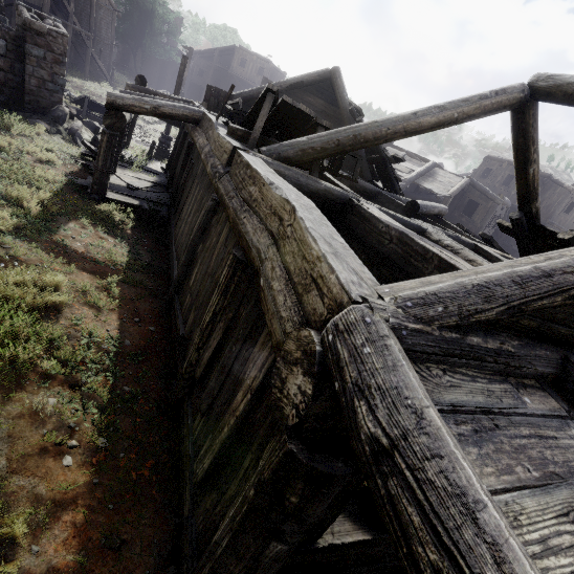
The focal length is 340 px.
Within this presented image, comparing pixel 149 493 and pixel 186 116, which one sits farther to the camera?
pixel 186 116

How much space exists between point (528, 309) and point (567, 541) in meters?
1.29

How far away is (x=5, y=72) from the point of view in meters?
12.1

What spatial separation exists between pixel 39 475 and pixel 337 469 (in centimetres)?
322

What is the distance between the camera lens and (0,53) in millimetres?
11693

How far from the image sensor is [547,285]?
2243mm

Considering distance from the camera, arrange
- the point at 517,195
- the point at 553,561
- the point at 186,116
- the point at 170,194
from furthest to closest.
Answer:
1. the point at 170,194
2. the point at 186,116
3. the point at 517,195
4. the point at 553,561

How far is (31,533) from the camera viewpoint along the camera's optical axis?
2.93 m

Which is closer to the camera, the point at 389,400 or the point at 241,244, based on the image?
the point at 389,400

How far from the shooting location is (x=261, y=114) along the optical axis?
21.3 ft

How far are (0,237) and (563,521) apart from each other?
815 cm

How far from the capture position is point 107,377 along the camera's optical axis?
14.9 feet

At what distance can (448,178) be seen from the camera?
22.1m

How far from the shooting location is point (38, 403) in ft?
12.4

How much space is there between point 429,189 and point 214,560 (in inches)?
875

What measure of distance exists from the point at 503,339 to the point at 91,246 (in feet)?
24.8

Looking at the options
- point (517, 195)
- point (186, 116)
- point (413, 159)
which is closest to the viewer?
point (517, 195)

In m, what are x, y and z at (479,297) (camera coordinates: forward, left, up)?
(2.17, -1.21, -0.07)

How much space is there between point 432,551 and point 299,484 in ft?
3.21

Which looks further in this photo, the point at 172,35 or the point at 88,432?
the point at 172,35

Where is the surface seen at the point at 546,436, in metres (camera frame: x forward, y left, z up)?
(2.14, -1.63, -0.94)

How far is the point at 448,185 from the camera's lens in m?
21.5

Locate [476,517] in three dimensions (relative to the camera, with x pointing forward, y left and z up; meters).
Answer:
(1.21, -0.68, -0.83)
